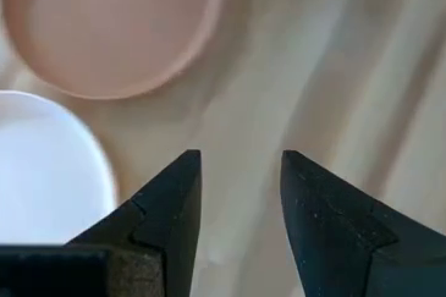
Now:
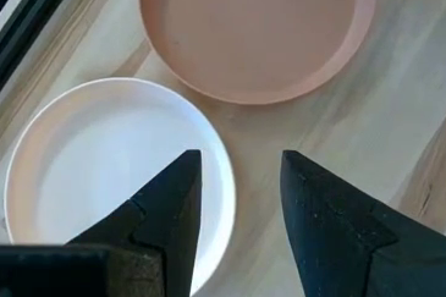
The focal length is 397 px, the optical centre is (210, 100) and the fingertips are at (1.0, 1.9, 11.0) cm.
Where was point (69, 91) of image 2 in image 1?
out of view
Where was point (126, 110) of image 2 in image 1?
[3, 123]
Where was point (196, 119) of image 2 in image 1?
[72, 122]
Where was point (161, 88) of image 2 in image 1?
[34, 97]
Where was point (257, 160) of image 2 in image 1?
[137, 154]
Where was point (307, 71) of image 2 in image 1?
[171, 57]
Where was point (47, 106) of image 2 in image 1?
out of view
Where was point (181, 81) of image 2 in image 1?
[52, 87]
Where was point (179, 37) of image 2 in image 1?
[46, 43]
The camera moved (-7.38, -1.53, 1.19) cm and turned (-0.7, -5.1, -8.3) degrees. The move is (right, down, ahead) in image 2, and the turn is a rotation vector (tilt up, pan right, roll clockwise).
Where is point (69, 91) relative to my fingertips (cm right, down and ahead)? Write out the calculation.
Same point in image 1: out of view, so can't triangulate
Depth ≈ 32.5 cm
Right of the camera = (x - centre x) * depth / focal length = (69 - 210) * 32.5 / 397 = -11.5 cm
Down from the camera = (y - centre y) * depth / focal length = (91 - 100) * 32.5 / 397 = -0.7 cm
From the fingertips = (right, down, depth) - fingertips = (-11.5, -0.7, 32.5) - (1.0, 1.9, 11.0) = (-12.5, -2.6, 21.5) cm
Is that point where the fingertips would close? no
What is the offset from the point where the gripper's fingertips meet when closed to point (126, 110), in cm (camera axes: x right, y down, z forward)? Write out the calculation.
Same point in image 1: (3, 123)
Lens distortion: small
Without the rotation = (3, 123) rotated by (0.7, 5.1, 8.3) degrees = (45, 91)
Disparity in x = 45 - 126 = -81 px
Pixels from centre = 45 - 210 = -165 px
Depth = (focal length * move right - pixels from centre * move ahead) / disparity = (397 * (-7.38) - (-165) * 1.19) / (-81) = (-2929.86 - (-196.35)) / (-81) = -2733.51 / (-81) = 33.7 cm
Right of the camera = (x - centre x) * depth / focal length = (126 - 210) * 33.7 / 397 = -7.1 cm
Down from the camera = (y - centre y) * depth / focal length = (110 - 100) * 33.7 / 397 = 0.8 cm
From the fingertips = (right, down, depth) - fingertips = (-7.1, 0.8, 33.7) - (1.0, 1.9, 11.0) = (-8.1, -1.1, 22.7) cm
Is that point where the fingertips would close? no
